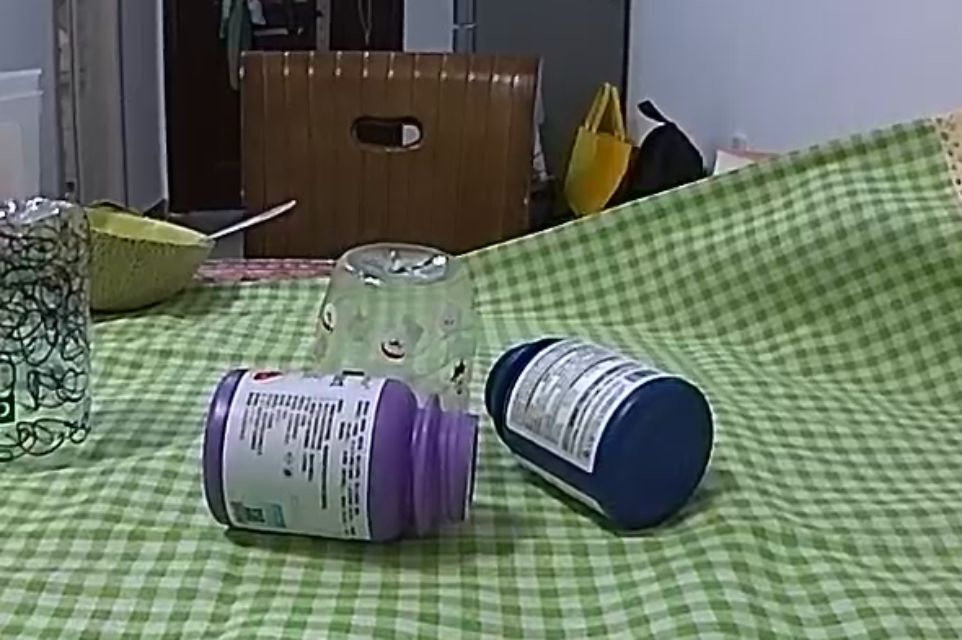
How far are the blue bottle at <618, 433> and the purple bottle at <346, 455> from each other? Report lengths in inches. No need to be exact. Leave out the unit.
4
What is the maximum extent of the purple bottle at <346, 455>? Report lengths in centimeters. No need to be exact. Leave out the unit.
10
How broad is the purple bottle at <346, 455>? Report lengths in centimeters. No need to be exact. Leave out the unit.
6
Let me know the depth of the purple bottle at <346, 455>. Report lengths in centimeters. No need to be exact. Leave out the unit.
36
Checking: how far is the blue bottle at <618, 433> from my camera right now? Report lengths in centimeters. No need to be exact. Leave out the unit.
38
